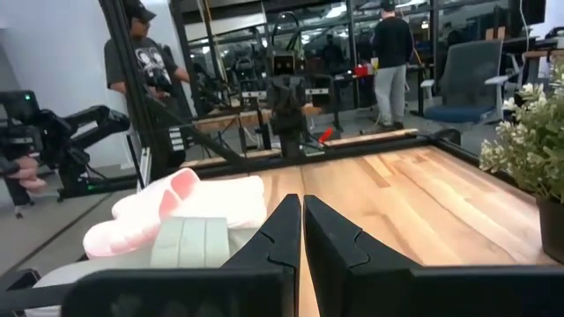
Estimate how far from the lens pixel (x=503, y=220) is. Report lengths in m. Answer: 0.403 m
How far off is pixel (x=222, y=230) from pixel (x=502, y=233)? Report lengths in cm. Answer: 36.6 cm
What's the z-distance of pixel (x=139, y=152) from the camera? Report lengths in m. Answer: 0.761 m
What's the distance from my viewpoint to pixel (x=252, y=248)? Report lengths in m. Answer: 0.064 m
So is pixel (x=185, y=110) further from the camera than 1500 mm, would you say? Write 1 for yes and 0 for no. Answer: 1
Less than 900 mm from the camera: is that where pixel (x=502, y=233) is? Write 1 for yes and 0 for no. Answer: 1
